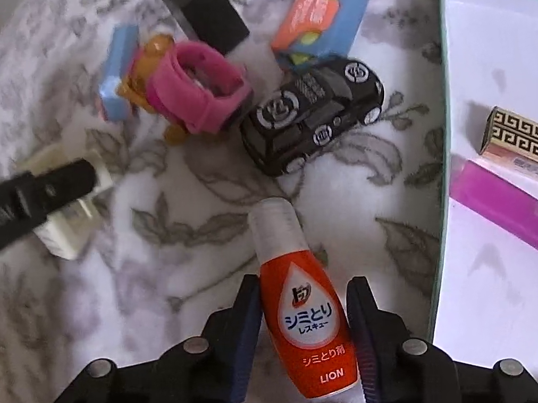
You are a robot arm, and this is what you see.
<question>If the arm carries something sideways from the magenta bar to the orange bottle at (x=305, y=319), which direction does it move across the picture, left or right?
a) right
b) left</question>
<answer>b</answer>
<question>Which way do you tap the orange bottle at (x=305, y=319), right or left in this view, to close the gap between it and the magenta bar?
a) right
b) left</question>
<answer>a</answer>
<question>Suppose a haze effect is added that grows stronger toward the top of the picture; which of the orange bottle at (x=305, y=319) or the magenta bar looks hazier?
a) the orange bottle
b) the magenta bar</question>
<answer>b</answer>
